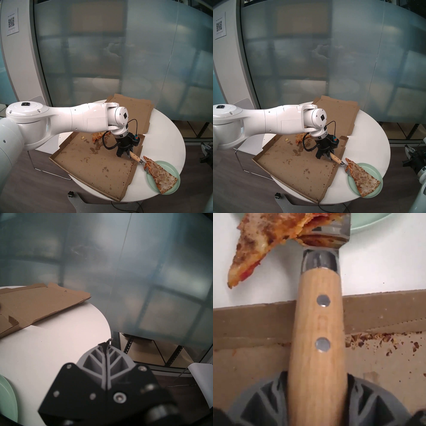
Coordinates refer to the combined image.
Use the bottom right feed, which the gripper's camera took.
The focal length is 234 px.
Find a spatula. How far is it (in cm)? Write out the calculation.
Position in the image: (318, 335)
Edges: (293, 334), (344, 335)
Apparent size = √((344 − 293)² + (335 − 334)²) = 51 px
Physical size ≈ 2.6 cm
Depth = focal length × physical size ÷ apparent size = 234 × 2.6 ÷ 51 = 11.9 cm
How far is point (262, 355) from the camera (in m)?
0.17
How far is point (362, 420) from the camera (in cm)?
8.3
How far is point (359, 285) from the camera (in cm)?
18.2
